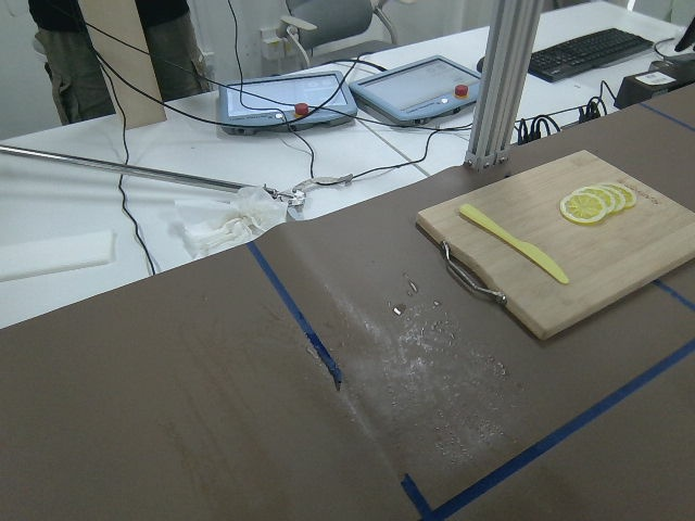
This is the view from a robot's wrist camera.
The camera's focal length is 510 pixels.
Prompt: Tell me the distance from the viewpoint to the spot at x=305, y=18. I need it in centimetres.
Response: 205.5

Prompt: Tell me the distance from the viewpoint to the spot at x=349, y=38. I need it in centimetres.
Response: 235.3

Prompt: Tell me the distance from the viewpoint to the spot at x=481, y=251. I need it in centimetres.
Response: 62.4

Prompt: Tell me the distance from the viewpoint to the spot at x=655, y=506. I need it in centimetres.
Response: 41.8

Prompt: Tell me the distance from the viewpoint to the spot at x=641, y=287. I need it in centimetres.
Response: 60.3

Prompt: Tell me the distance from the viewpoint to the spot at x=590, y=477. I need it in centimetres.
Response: 43.6

